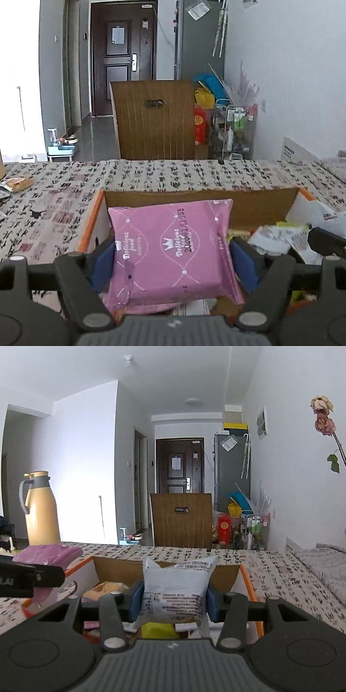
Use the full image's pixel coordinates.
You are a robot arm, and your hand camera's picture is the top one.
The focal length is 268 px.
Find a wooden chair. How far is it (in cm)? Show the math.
Location: (154, 120)
Endpoints: (114, 123), (194, 118)
Size in pixels = sqrt((194 - 114)^2 + (123 - 118)^2) = 80 px
Actual size ≈ 37.2 cm
Depth = focal length * actual size / size in pixels = 268 * 37.2 / 80 = 124.6 cm
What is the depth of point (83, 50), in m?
3.789
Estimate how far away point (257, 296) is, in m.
0.071
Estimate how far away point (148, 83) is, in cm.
116.6
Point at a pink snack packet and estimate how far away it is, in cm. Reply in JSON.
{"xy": [172, 252], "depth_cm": 13.7}
